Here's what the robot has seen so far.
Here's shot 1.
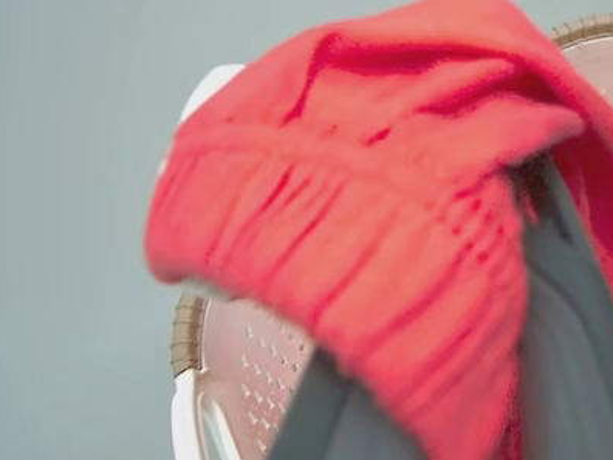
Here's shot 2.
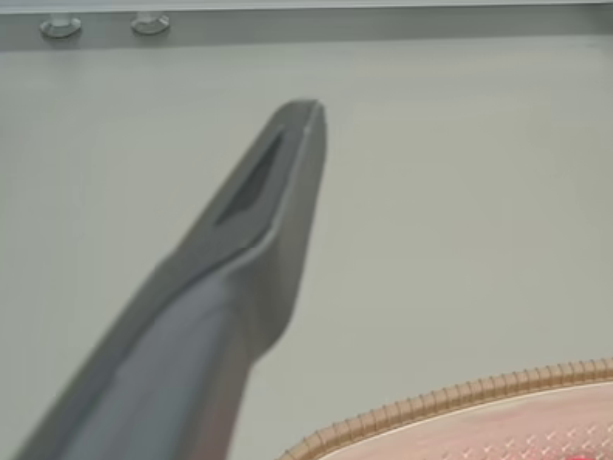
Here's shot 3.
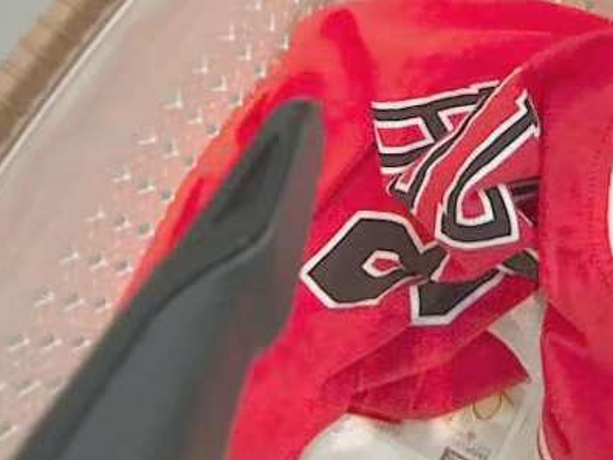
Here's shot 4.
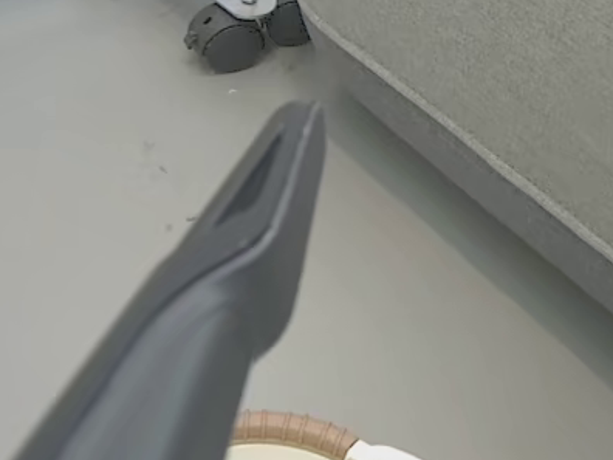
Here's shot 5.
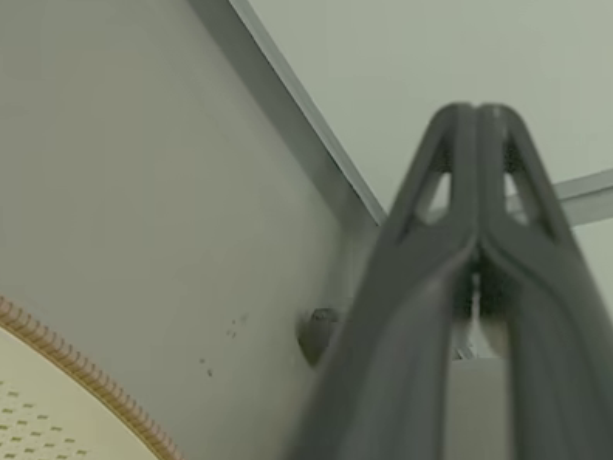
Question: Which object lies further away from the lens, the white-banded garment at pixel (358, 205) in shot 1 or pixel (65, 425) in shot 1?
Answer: pixel (65, 425) in shot 1

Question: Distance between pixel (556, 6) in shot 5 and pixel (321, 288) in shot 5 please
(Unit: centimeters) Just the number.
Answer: 45.9

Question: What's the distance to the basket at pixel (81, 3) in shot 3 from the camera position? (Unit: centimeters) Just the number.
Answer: 17.4

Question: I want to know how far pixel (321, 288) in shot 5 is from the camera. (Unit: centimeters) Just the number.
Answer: 99.5

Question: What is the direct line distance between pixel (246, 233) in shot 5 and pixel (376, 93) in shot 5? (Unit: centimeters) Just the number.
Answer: 21.6

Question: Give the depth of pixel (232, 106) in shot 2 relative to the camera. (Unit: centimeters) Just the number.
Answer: 76.5

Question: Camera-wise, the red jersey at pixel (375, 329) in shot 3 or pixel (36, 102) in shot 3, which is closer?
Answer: pixel (36, 102) in shot 3

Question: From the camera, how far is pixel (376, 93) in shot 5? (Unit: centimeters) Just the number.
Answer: 88.5

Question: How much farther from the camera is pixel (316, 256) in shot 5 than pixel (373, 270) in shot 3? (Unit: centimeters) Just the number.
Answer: 73.9

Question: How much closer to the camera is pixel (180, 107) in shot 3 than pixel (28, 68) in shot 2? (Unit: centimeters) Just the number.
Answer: 57.1

